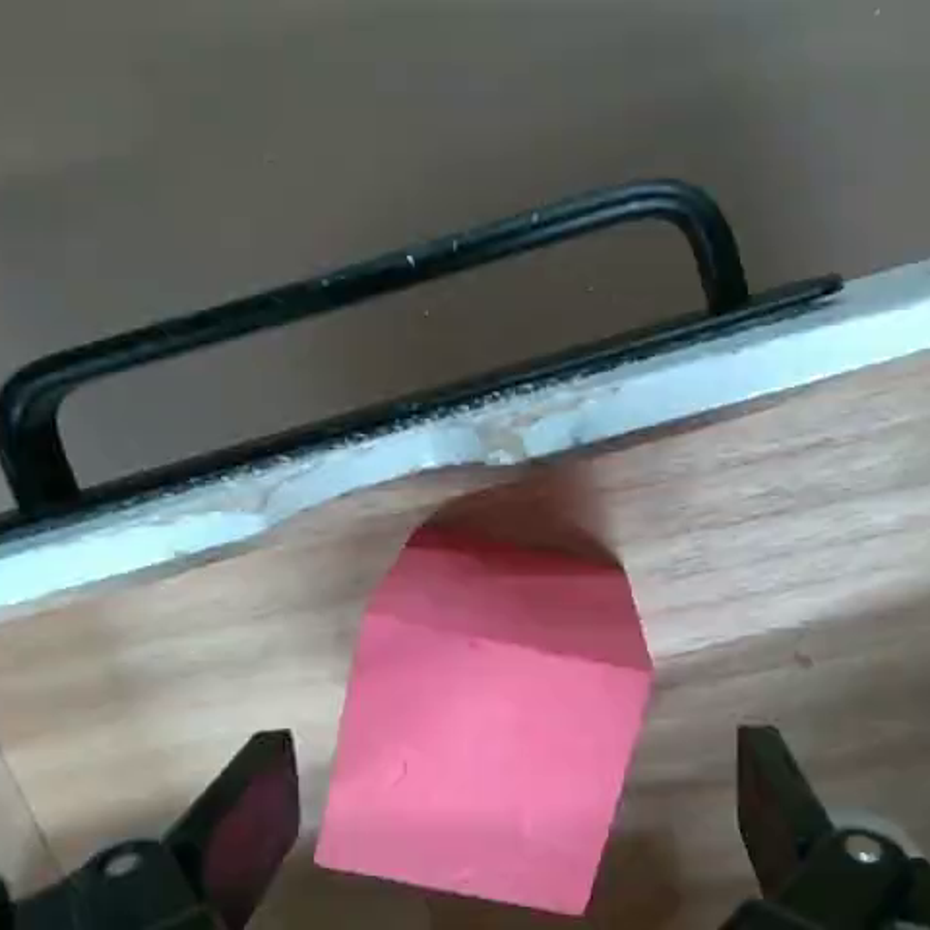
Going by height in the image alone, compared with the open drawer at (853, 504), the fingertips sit lower.
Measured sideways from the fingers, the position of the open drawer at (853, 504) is 9 cm to the right.
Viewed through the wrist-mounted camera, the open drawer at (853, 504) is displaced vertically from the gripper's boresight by 4 cm up.
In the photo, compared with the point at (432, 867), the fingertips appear higher.
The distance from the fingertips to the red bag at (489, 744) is 1 cm.
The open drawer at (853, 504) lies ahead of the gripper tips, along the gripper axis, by 6 cm.
